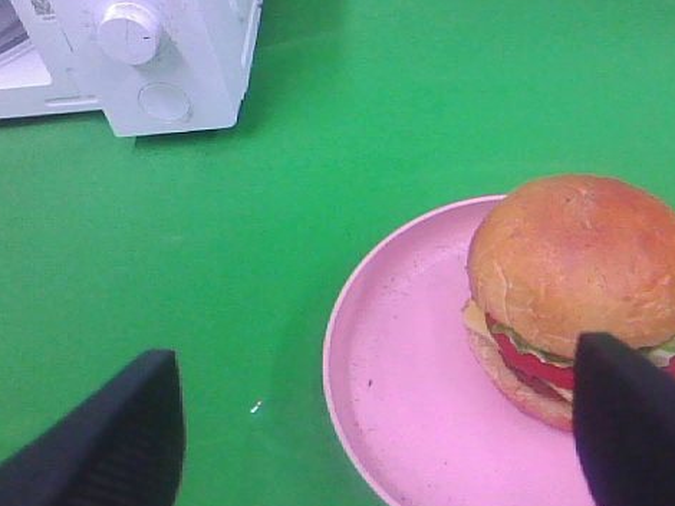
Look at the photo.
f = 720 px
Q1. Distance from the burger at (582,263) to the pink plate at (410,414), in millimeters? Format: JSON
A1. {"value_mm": 125}

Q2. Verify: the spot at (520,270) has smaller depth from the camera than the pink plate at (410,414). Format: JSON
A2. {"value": true}

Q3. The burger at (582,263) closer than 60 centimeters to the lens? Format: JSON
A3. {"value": true}

